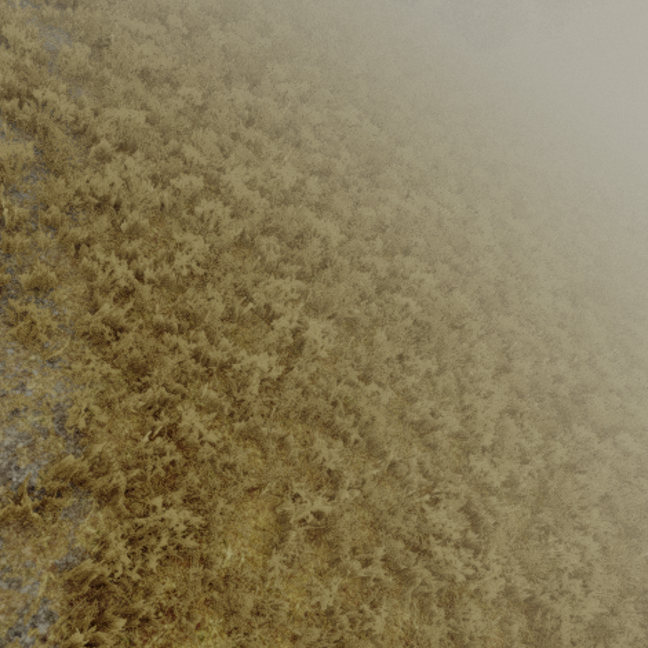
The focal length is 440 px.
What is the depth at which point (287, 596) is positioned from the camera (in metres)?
4.46

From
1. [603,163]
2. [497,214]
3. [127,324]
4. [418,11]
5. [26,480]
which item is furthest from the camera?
[418,11]

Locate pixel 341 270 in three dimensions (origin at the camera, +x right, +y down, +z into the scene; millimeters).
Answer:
(274, -924, 7803)

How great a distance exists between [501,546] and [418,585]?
55.1 inches

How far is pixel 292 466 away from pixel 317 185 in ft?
22.1

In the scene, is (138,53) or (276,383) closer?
(276,383)

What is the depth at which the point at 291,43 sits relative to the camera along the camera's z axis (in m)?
13.9

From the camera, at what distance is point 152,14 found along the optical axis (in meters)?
11.2

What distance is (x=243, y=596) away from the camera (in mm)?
3947

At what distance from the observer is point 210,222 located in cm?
711

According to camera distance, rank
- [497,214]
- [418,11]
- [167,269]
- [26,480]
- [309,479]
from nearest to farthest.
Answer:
[26,480] < [309,479] < [167,269] < [497,214] < [418,11]

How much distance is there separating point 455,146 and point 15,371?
54.7ft

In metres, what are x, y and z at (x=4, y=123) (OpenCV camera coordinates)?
(-4.54, -2.84, 6.00)

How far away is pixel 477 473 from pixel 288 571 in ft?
11.2

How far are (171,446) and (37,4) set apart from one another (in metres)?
9.96

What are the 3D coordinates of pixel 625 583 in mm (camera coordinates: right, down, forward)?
(4432, 3861, 6813)

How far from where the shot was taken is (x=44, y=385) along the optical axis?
4.43 metres

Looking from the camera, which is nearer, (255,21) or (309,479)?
(309,479)

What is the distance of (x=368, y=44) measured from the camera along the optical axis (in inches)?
756

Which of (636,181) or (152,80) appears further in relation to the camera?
(636,181)

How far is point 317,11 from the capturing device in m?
18.6

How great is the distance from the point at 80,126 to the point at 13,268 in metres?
3.30
